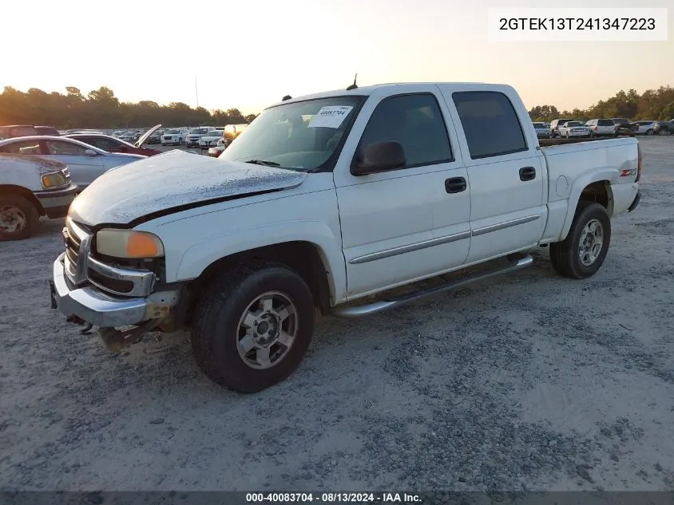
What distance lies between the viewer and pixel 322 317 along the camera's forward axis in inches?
174

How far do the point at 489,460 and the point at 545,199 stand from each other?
2.76 m

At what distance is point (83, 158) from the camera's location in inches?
397

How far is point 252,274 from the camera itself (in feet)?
9.81

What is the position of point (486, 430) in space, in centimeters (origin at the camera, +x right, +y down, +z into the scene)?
(81, 96, 275)

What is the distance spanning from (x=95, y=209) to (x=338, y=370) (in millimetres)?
1862

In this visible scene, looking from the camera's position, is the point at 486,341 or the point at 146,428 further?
the point at 486,341

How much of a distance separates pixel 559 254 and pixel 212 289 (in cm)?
362

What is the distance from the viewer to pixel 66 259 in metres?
3.46

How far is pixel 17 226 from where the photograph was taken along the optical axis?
7.48m

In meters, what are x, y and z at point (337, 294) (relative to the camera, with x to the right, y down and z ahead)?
(0.00, 0.28, 3.39)

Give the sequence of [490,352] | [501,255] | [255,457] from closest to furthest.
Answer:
[255,457] < [490,352] < [501,255]

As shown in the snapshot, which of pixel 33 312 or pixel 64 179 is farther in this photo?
pixel 64 179

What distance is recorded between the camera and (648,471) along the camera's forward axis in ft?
7.92

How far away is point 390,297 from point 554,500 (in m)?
1.79

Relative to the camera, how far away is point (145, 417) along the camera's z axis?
295cm

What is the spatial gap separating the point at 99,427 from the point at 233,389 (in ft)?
2.48

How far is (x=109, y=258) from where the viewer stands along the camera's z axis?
2898mm

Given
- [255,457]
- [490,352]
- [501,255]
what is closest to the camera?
[255,457]

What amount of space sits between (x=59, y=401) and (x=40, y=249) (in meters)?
4.57

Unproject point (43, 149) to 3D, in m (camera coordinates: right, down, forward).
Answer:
(-5.57, -1.95, 9.64)

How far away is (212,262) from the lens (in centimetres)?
285

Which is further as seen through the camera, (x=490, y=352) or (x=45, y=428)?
(x=490, y=352)
